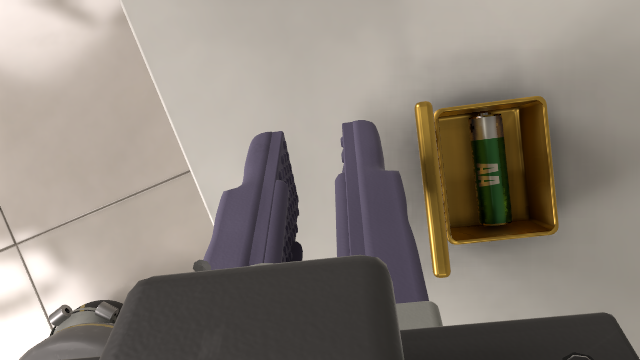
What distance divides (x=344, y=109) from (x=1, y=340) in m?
1.175

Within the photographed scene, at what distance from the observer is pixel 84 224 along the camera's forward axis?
1045 millimetres

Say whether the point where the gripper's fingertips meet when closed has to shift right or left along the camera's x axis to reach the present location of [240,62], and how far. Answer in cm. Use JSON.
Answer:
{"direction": "left", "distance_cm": 3.9}

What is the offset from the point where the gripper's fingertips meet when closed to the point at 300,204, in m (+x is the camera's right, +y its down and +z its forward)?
(-0.009, 0.018, 0.084)

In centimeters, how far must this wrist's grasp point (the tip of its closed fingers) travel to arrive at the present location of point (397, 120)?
9.0

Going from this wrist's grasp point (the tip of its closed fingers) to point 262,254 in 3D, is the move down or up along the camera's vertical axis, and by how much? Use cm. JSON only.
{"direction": "down", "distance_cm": 2.2}

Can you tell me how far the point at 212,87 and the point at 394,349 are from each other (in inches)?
8.46

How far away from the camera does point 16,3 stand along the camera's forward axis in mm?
1027

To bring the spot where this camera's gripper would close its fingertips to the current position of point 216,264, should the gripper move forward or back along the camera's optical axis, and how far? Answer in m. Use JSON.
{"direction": "back", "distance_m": 0.054}

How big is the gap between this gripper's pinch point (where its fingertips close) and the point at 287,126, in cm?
8.7

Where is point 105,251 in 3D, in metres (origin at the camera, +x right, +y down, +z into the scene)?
(-0.461, 0.154, 1.045)

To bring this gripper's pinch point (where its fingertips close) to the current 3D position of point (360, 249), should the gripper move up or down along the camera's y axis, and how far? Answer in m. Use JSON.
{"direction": "down", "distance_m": 0.020}

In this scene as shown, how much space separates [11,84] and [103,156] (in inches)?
9.95

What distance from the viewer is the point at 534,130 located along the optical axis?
211mm

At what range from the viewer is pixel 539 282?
23.5cm

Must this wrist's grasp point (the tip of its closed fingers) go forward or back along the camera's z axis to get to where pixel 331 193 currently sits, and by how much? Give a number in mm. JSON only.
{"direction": "forward", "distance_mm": 83}

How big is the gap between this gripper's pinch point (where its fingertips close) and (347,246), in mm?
58

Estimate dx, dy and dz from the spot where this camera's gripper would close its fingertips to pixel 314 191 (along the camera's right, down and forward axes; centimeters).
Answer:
(-0.2, 1.1, 8.3)

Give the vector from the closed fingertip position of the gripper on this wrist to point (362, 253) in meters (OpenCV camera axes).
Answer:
(0.009, 0.021, -0.057)

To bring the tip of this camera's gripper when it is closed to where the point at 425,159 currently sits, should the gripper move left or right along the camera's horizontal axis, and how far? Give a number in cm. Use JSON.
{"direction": "right", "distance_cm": 3.4}
